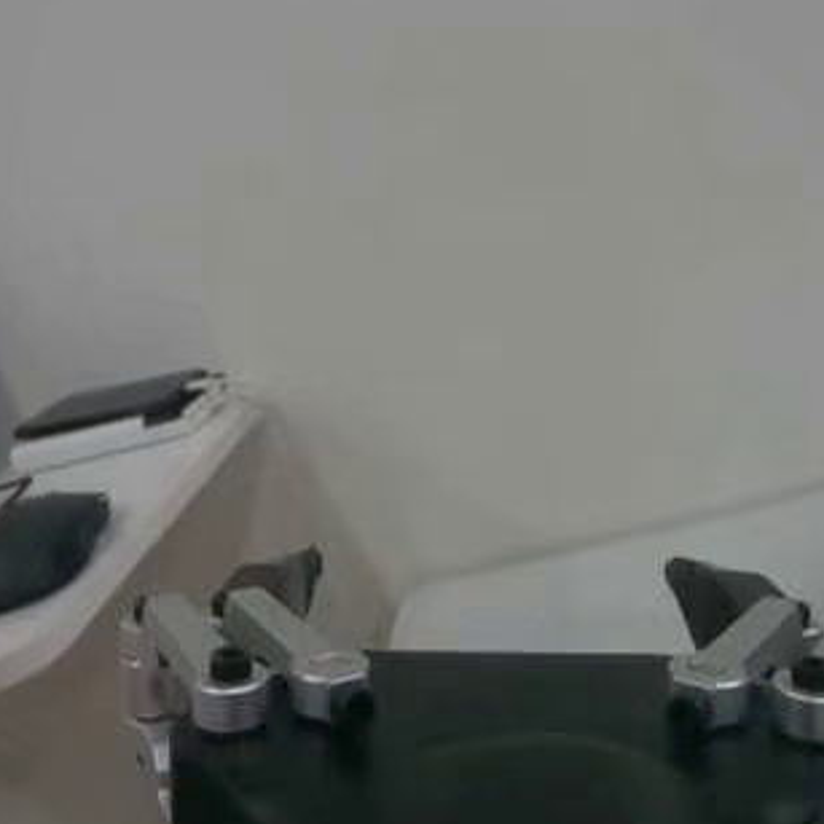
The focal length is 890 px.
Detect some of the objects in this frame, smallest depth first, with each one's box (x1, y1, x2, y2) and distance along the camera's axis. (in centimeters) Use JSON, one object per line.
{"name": "black rectangular device", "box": [13, 368, 212, 440], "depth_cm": 66.8}
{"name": "white flat box", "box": [11, 381, 231, 475], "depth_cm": 68.5}

